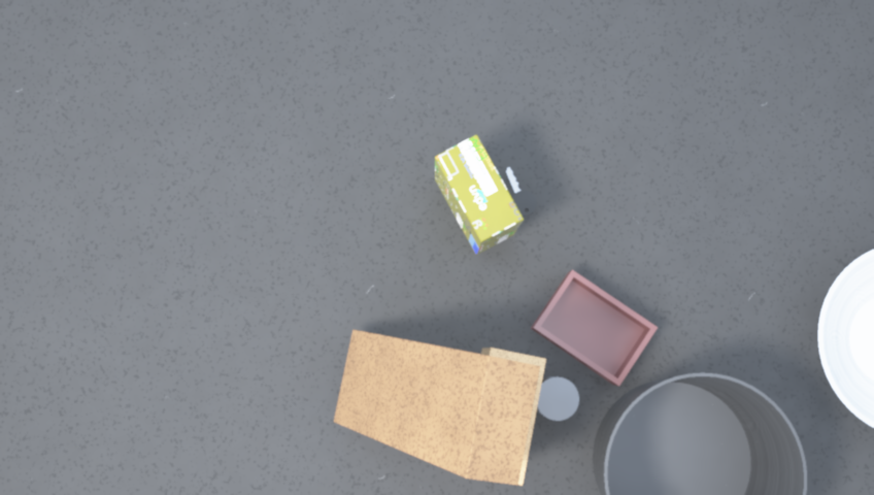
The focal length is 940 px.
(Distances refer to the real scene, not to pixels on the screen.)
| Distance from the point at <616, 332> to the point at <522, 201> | 148 mm |
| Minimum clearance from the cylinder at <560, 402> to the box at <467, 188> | 129 mm |
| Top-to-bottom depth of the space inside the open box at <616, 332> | 24 mm |
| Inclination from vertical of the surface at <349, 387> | 29° |
